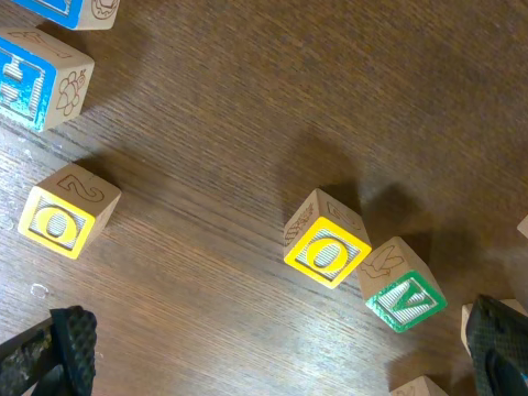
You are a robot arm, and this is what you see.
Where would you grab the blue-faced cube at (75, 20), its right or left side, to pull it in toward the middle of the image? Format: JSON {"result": "right"}
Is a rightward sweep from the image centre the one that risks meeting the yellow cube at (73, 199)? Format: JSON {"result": "no"}
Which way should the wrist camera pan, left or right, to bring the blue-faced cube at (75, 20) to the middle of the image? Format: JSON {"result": "left"}
